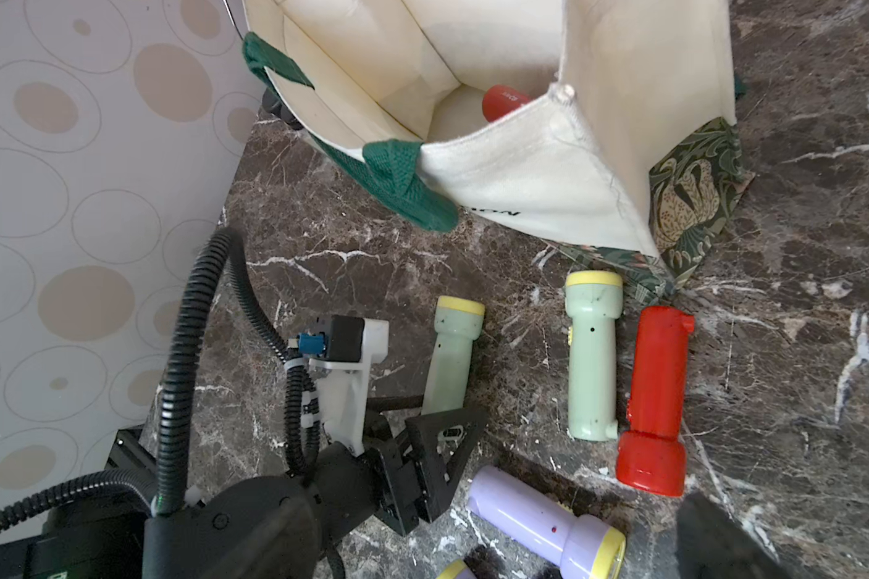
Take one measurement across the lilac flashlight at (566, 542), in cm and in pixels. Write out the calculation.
True size ≈ 12.1 cm
Edges: (471, 485), (618, 573)
Apparent size = √((618 − 471)² + (573 − 485)²) = 171 px
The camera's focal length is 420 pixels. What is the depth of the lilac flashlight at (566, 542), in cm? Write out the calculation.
Distance from the camera = focal length × true size / apparent size = 420 × 12.1 / 171 = 29.7 cm
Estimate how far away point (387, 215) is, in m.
0.505
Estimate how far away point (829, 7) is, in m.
0.332
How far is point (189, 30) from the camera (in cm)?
65.2
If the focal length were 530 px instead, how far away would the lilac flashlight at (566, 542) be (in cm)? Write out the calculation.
Distance from the camera = focal length × true size / apparent size = 530 × 12.1 / 171 = 37.5 cm
